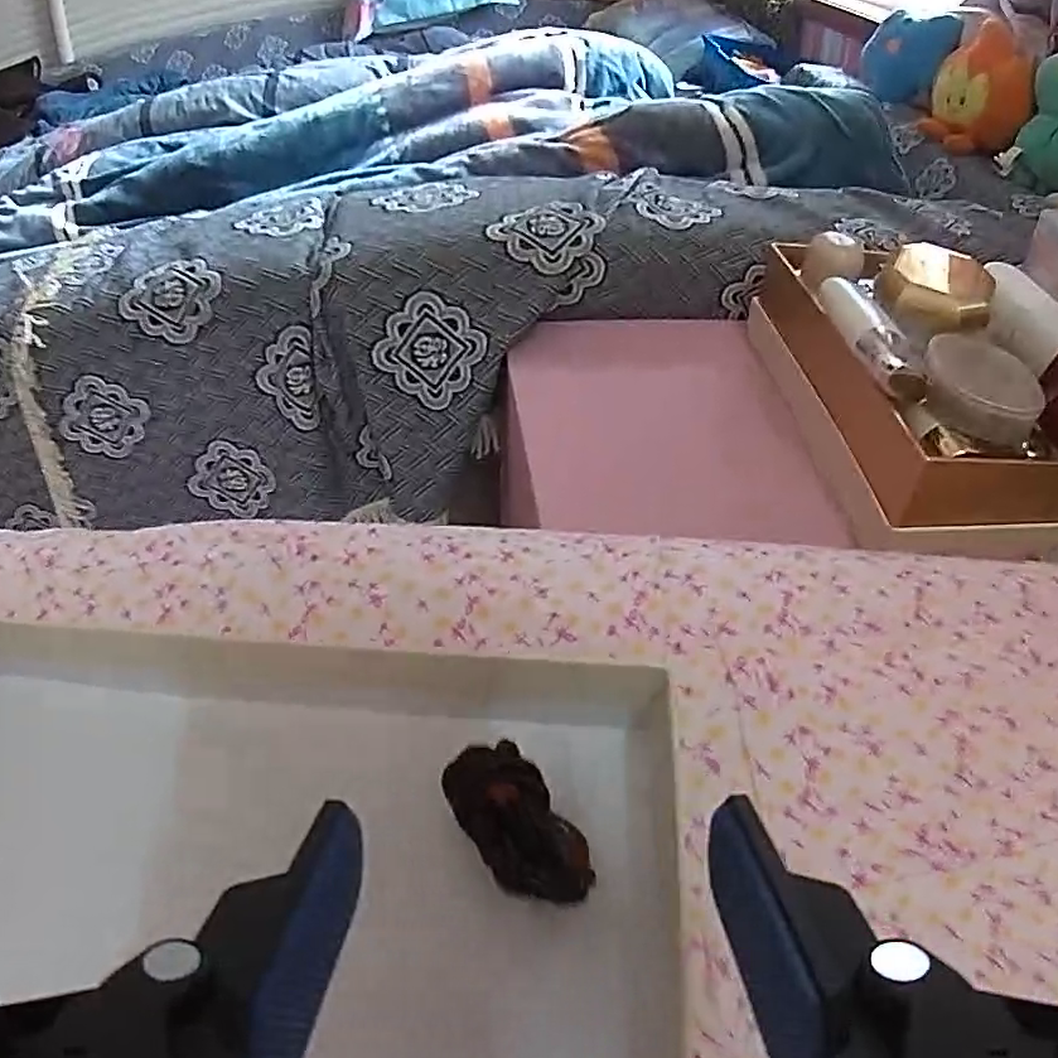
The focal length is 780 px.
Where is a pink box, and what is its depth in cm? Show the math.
Position in the image: (637, 425)
Opposite edges: (508, 419), (798, 435)
Span in pixels = √((798 - 508)² + (435 - 419)²) = 290 px
Real span ≈ 18.1 cm
Distance from the camera = focal length × real span / span in pixels = 780 × 18.1 / 290 = 48.7 cm
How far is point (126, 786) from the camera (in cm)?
21.1
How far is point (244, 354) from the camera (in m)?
0.519
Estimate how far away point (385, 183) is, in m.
0.631
